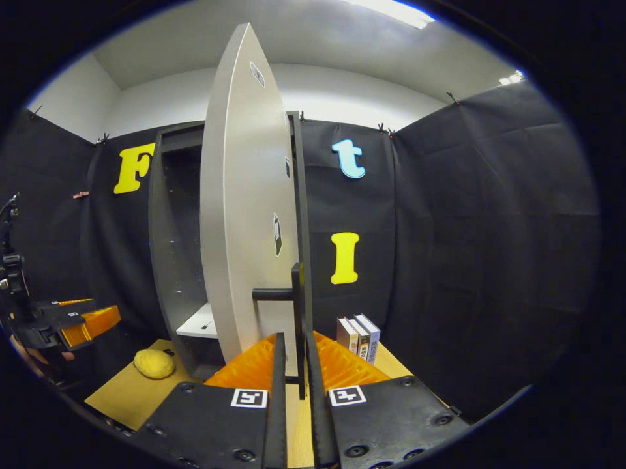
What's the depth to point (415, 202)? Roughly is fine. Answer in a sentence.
Seen from the camera, point (415, 202) lies at a depth of 108 cm.
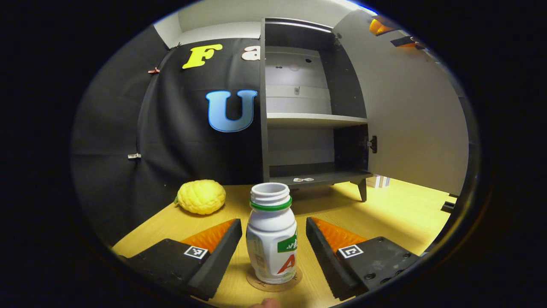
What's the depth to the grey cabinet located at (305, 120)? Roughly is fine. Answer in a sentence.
Seen from the camera, the grey cabinet located at (305, 120) lies at a depth of 35 cm.
